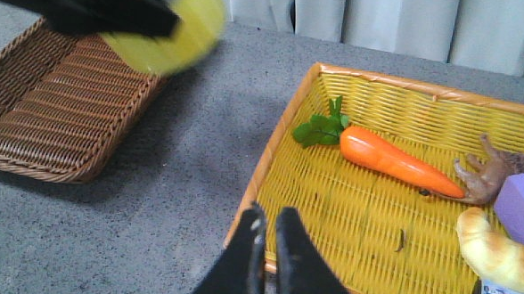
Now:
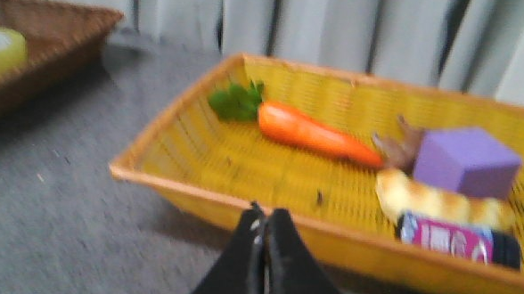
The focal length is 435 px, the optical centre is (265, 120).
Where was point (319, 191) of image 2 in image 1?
[402, 229]
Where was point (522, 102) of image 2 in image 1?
out of view
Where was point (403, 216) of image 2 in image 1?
[481, 288]
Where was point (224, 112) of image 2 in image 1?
[307, 141]
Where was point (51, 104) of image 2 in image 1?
[151, 127]
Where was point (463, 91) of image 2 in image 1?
out of view
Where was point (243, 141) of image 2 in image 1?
[326, 166]
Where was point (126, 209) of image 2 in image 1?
hidden
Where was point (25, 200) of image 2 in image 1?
[152, 246]
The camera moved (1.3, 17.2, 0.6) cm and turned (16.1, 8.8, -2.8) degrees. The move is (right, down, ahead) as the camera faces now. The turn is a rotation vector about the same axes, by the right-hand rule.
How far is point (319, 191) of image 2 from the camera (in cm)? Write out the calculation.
In image 1: (402, 229)
Lens distortion: small
Corrected for the turn = (402, 229) rotated by (-16.1, -8.8, 2.8) degrees = (334, 372)
Disparity in y = 372 - 191 = 181 px
Pixels from centre = 372 - 120 = 252 px
Depth = (focal length * move down - pixels from centre * move ahead) / disparity = (435 * 17.2 - 252 * 0.6) / 181 = (7482 - 151.2) / 181 = 7330.8 / 181 = 40.5 cm
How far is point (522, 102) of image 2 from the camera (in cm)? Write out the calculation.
In image 1: out of view, so can't triangulate
Depth ≈ 62.5 cm
